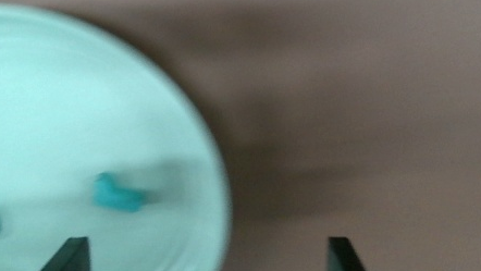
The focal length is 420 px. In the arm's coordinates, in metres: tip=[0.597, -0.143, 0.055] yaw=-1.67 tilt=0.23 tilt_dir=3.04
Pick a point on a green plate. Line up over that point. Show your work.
Green plate: pixel (16, 102)
Where the gripper would land: (214, 194)
Error right in the picture ~ -0.097 m
Error up in the picture ~ 0.042 m
Picture right, in the arm's axes = (cos(yaw), sin(yaw)) = (cos(-1.67), sin(-1.67)) = (-0.099, -0.995)
Picture up, in the arm's axes = (-sin(yaw), cos(yaw)) = (0.995, -0.099)
Move = error right * picture right + error up * picture up = -0.097 * (-0.099, -0.995) + 0.042 * (0.995, -0.099) = (0.051, 0.092) m
New position = tip + move = (0.597, -0.143) + (0.051, 0.092) = (0.648, -0.051) m
Length of the move = sqrt(0.051**2 + 0.092**2) = 0.105 m
Lined up before the move (within 0.02 m)? 0.105 >= 0.02, so no
